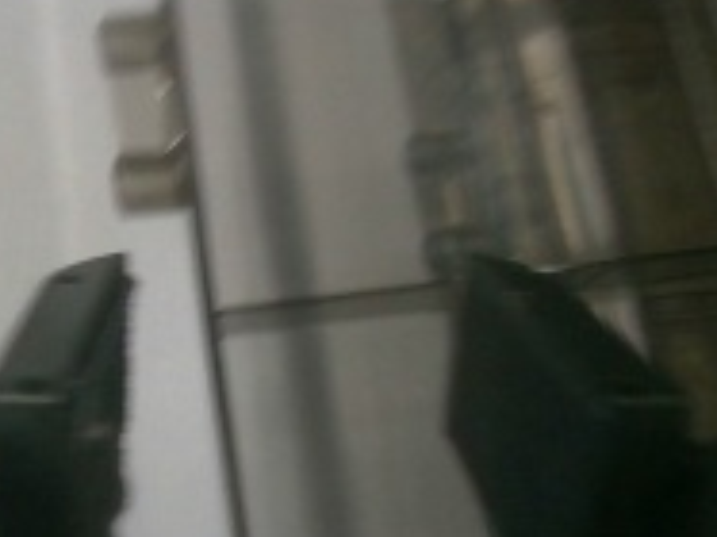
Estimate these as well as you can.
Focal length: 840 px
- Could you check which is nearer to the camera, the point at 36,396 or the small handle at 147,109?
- Comparing the point at 36,396 and the small handle at 147,109, the smaller distance from the camera belongs to the point at 36,396.
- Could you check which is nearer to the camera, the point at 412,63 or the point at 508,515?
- Comparing the point at 412,63 and the point at 508,515, the smaller distance from the camera belongs to the point at 508,515.
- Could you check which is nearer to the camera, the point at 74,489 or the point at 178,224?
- Comparing the point at 74,489 and the point at 178,224, the smaller distance from the camera belongs to the point at 74,489.
